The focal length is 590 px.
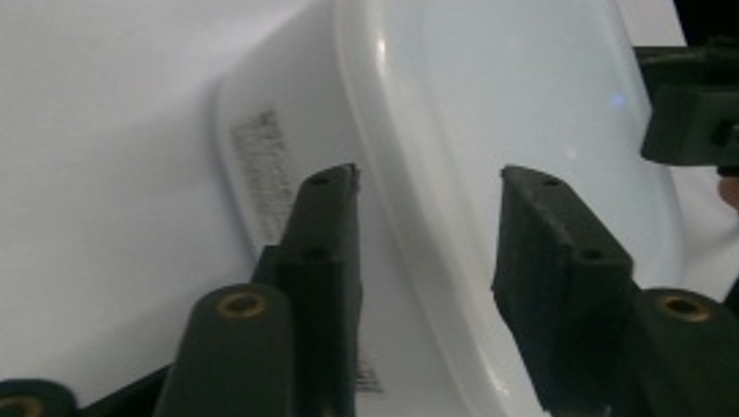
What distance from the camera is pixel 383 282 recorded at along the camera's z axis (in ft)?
0.338

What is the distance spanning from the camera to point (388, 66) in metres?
0.102

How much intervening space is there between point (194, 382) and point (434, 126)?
0.064 metres

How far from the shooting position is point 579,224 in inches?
3.19

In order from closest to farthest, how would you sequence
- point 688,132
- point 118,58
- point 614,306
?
point 614,306 → point 118,58 → point 688,132

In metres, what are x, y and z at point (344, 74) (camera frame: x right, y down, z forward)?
(-0.004, -0.023, 0.104)

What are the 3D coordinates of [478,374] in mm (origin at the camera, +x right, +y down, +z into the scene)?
(19, 29, 103)

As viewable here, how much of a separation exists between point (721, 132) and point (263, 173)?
133mm

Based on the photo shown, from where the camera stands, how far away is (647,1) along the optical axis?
1.406 ft

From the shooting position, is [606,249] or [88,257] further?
[88,257]

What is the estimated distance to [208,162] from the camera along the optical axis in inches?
5.84

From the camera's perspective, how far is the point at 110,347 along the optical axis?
12.2cm

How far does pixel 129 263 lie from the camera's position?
5.08 inches

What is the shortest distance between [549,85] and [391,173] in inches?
2.27

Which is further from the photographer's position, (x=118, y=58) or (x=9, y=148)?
(x=118, y=58)

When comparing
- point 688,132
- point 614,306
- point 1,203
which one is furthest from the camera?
point 688,132

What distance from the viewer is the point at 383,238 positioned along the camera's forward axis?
10.0 centimetres

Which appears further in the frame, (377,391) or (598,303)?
(377,391)

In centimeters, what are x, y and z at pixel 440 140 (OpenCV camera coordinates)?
(1.3, -1.2, 10.7)

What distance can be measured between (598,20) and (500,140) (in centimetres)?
7.1

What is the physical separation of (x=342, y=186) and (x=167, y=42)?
7.9cm

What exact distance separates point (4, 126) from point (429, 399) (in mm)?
100

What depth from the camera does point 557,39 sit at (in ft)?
0.489
